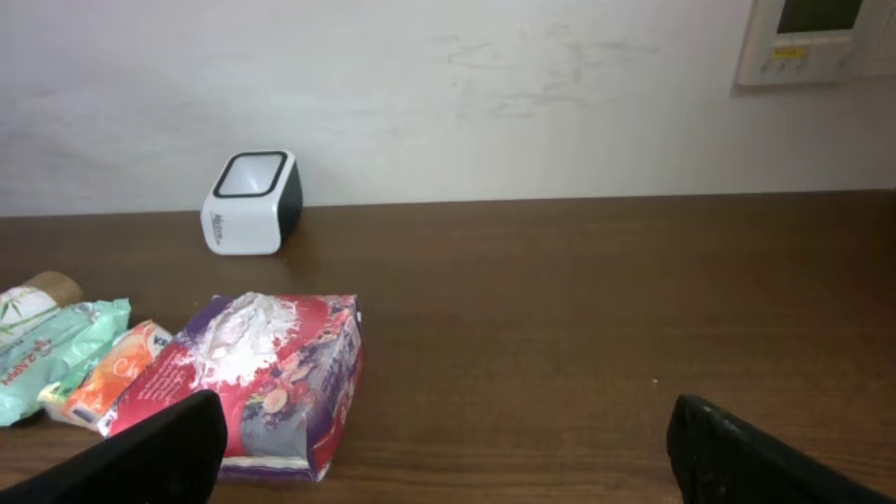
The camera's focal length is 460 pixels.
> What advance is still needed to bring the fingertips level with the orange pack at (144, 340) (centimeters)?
Approximately 18.7 cm.
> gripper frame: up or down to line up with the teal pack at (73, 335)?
In gripper coordinates, pointing straight at the teal pack at (73, 335) requires the gripper to move down.
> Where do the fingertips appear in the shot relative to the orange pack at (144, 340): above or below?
The fingertips appear below the orange pack at (144, 340) in the shot.
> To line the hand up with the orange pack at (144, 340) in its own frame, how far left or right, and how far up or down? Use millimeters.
Shift 211 mm to the left and 118 mm down.
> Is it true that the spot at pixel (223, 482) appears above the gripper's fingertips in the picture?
No.
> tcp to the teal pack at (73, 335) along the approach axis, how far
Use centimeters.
About 21.3 cm along the axis.
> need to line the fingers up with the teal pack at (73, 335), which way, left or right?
That's left.
